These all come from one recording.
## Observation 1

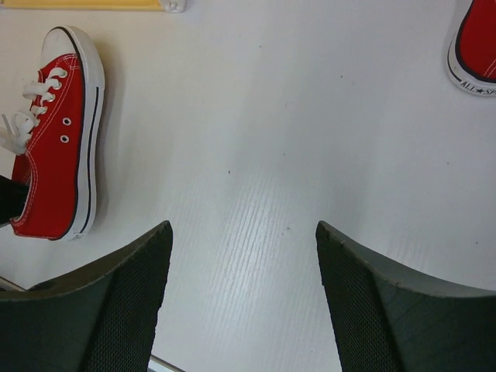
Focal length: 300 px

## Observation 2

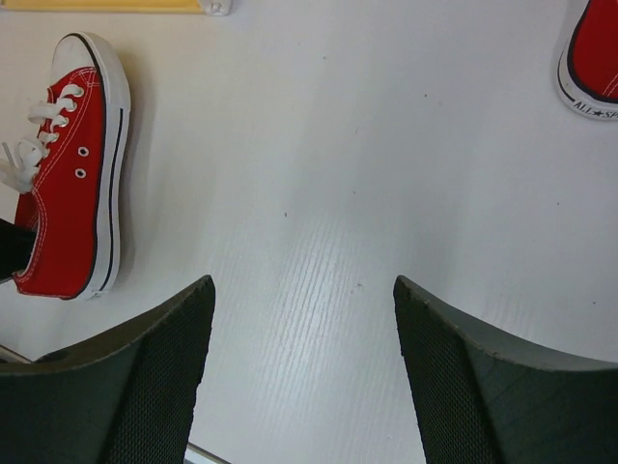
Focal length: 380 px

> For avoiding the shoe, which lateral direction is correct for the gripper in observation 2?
right
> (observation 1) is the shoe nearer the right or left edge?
left
